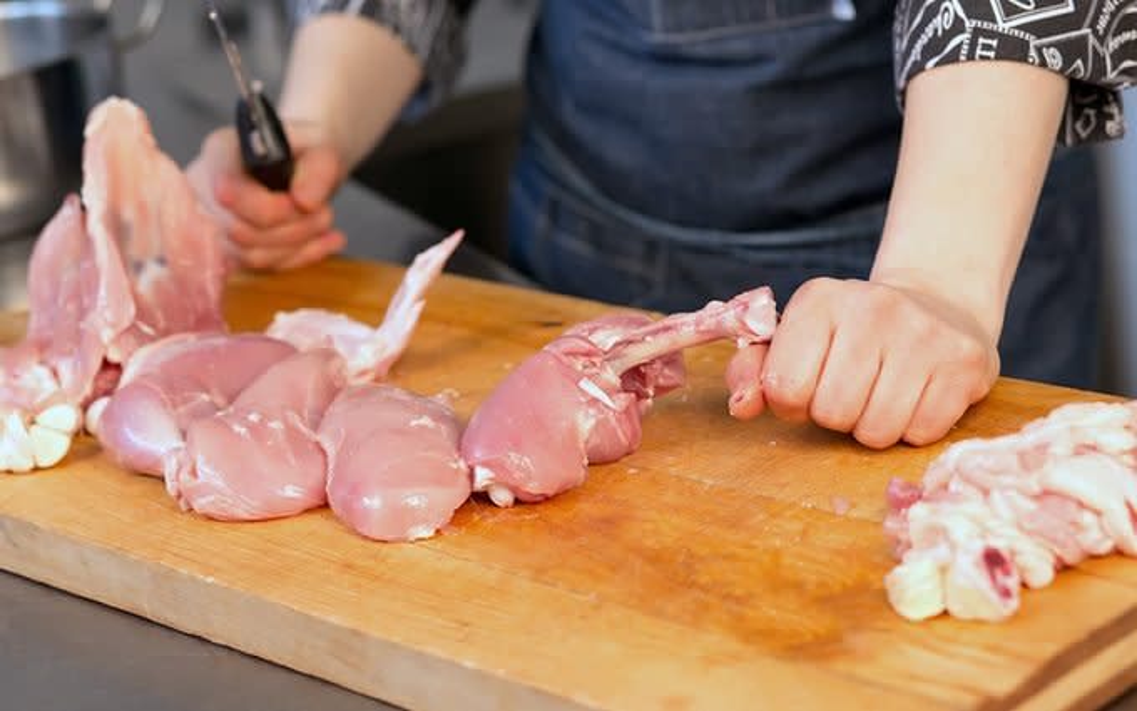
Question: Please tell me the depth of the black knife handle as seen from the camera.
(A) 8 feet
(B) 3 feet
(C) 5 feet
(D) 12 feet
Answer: C

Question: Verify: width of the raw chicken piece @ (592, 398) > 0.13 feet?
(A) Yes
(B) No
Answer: A

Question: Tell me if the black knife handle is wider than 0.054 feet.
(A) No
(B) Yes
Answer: B

